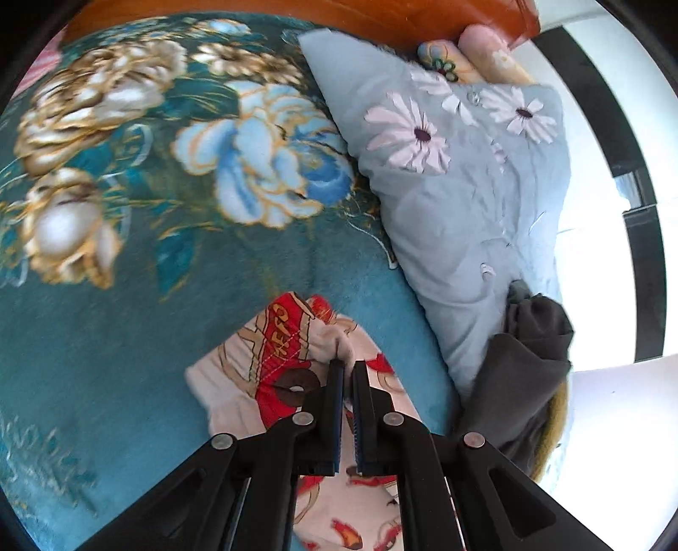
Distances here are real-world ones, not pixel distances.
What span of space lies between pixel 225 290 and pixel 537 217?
29.01 inches

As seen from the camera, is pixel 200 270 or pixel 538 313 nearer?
pixel 200 270

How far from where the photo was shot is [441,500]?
0.043 metres

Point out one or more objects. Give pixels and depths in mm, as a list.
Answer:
- teal flowered blanket [127, 322]: 133 mm
- dark grey garment [530, 365]: 251 mm

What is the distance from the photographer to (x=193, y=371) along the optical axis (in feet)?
0.497

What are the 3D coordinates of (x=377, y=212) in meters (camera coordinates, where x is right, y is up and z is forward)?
(0.040, 0.098, 0.291)

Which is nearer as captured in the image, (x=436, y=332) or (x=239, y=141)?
(x=239, y=141)

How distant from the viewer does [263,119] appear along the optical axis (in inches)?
8.72

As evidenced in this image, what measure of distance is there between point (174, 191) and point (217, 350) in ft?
0.432

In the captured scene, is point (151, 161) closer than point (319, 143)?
Yes

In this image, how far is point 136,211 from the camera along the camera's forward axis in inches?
5.73

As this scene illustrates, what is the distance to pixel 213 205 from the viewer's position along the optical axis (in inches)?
7.27

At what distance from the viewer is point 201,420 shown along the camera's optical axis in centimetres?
15.0

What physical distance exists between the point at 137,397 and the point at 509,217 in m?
0.667

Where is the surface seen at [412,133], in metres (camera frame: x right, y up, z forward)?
(0.079, 0.185, 0.245)

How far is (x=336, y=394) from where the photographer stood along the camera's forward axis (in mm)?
93

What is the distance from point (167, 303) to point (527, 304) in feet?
1.591

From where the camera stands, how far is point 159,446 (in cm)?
12.7
